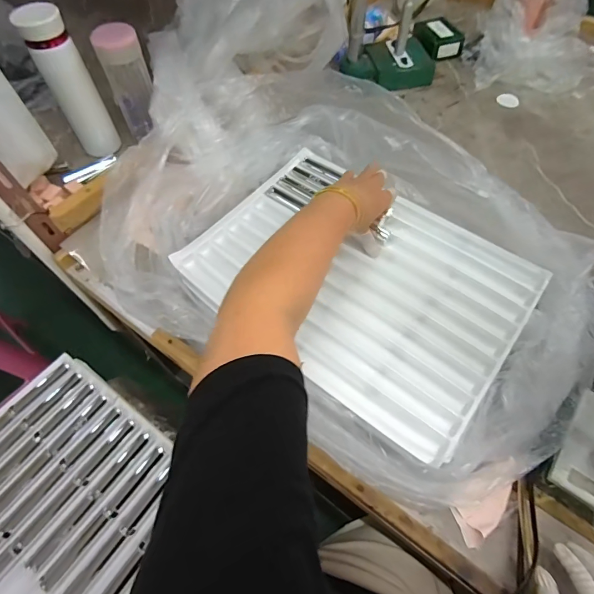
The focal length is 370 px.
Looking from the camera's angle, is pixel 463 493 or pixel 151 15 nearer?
pixel 463 493

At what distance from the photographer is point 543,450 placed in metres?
0.41

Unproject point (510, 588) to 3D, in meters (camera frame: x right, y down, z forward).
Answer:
(0.219, 0.300, 0.384)

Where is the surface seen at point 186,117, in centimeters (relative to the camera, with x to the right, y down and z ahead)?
(-17.6, -28.6, 59.5)

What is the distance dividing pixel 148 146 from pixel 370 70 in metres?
0.51

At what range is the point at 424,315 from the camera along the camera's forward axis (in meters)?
0.48

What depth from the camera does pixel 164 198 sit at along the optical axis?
23.31 inches

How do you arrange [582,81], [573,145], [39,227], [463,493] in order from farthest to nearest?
[582,81] → [573,145] → [39,227] → [463,493]

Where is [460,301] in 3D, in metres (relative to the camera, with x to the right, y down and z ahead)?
(0.215, 0.005, 0.492)

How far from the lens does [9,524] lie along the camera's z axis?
456mm

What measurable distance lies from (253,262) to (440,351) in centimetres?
26.8

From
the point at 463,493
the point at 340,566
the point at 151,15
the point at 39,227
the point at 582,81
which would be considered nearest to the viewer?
the point at 463,493

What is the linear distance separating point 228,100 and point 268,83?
77mm

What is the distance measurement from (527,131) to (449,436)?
0.66 metres

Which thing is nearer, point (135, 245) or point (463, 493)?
point (463, 493)

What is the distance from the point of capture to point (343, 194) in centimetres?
42.6

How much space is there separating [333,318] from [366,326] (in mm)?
42

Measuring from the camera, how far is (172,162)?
0.62m

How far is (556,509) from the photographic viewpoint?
419mm

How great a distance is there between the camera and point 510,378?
42.5 cm

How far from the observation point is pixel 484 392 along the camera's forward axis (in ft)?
1.39

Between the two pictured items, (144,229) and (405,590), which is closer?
(405,590)

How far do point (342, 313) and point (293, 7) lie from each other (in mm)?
596
